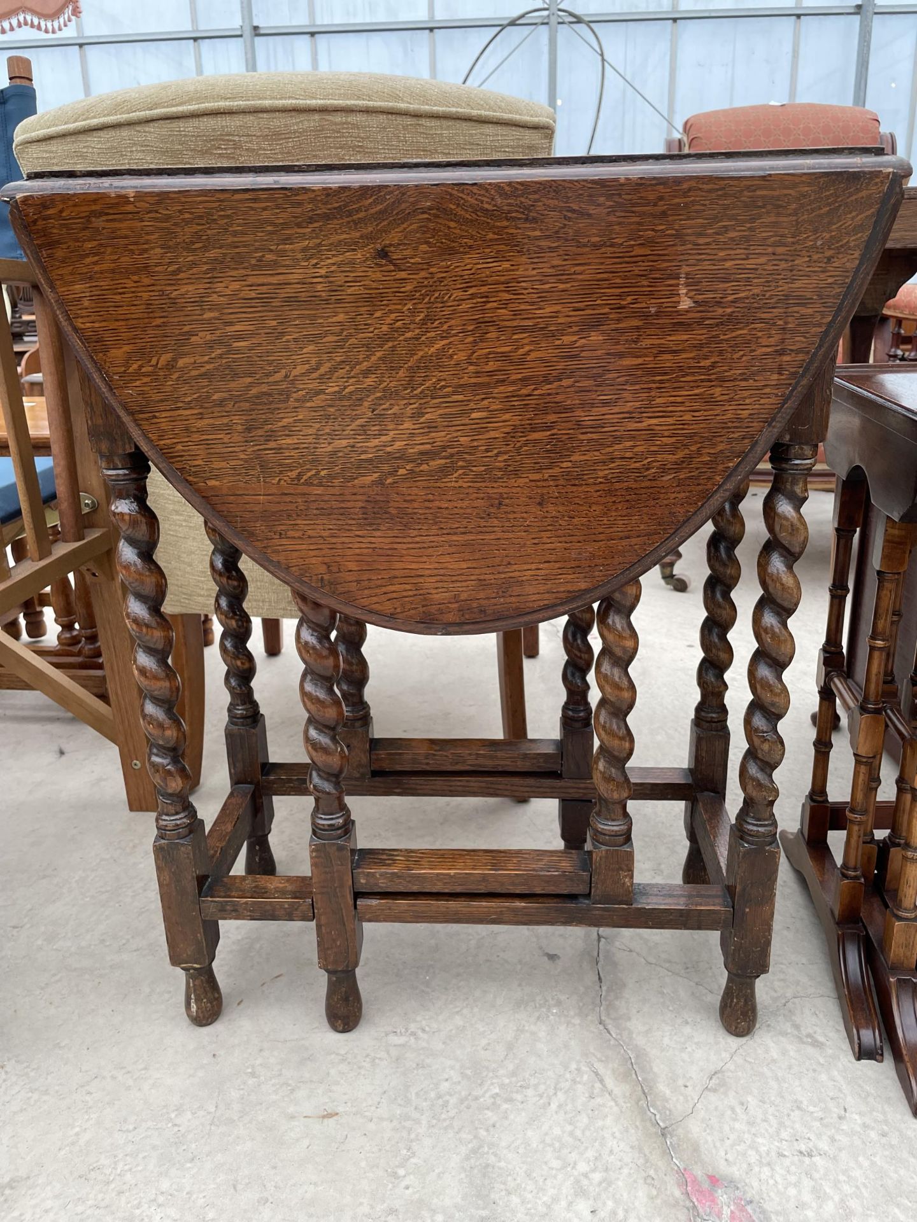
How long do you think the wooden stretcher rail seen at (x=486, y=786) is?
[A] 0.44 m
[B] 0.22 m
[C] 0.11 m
[A]
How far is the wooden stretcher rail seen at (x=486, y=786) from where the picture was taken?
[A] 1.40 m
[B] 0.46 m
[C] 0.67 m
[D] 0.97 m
[A]
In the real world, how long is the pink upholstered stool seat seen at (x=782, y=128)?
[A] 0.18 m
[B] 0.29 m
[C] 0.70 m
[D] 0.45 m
[D]
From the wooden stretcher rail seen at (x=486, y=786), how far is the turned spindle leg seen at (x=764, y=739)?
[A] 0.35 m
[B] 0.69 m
[A]
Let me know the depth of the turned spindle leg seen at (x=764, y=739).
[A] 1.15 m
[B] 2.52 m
[A]
